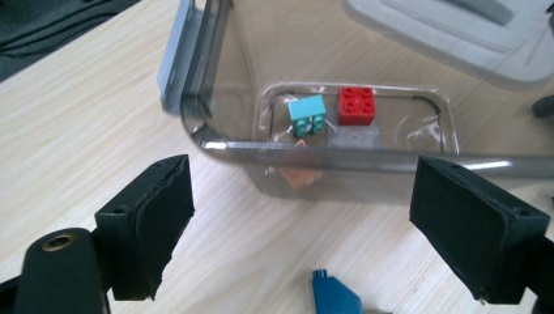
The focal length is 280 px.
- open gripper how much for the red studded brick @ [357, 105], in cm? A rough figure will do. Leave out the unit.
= 3
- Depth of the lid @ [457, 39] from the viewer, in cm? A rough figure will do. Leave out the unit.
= 31
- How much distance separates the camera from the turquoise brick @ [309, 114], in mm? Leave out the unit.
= 253
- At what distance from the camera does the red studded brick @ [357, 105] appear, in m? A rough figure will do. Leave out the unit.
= 0.27
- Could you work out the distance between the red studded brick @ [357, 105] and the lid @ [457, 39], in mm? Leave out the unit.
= 155
